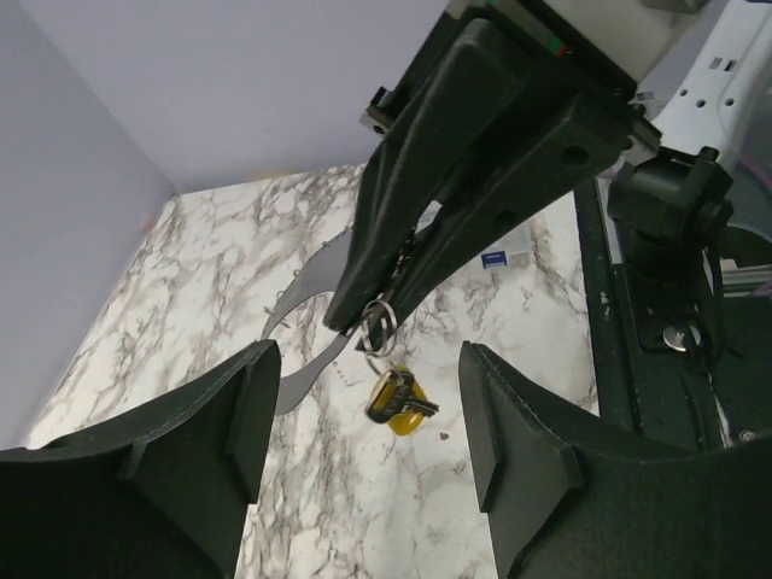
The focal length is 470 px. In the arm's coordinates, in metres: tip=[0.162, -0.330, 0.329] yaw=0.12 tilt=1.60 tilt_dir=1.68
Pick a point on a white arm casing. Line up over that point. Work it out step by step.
White arm casing: at (708, 113)
Going straight down, the gripper lands at: (508, 566)
Offset right in the picture ~ 0.224 m
Offset up in the picture ~ 0.258 m
Picture right, in the arm's axes = (cos(yaw), sin(yaw)) = (cos(0.12), sin(0.12)) = (0.993, 0.120)
Picture up, in the arm's axes = (-sin(yaw), cos(yaw)) = (-0.120, 0.993)
Move = offset right * picture right + offset up * picture up = 0.224 * (0.993, 0.120) + 0.258 * (-0.120, 0.993) = (0.191, 0.283) m
Goal = tip + move = (0.162, -0.330) + (0.191, 0.283) = (0.353, -0.047) m
Distance to move = sqrt(0.191**2 + 0.283**2) = 0.341 m
Lined up to begin with (within 0.02 m)? 0.341 >= 0.02, so no
